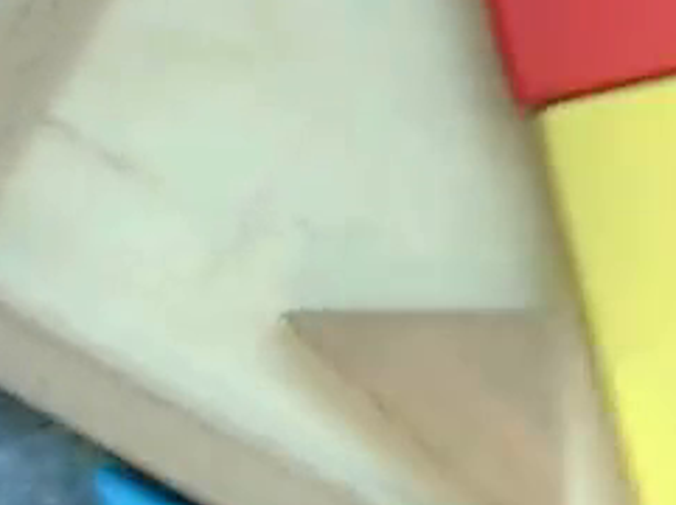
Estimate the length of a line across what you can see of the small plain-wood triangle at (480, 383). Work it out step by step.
True size ~ 2.3 cm
Edge pixels: (416, 447), (546, 319)
Size in the image = sqrt((546 - 416)**2 + (447 - 319)**2) = 182 px
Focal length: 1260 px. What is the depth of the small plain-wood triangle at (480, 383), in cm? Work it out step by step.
Depth = focal length * true size / size in the image = 1260 * 2.3 / 182 = 15.9 cm
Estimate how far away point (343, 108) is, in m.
0.155
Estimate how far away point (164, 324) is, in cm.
15.6
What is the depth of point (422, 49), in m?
0.155
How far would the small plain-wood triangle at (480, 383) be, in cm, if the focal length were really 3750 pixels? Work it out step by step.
Depth = focal length * true size / size in the image = 3750 * 2.3 / 182 = 47.4 cm
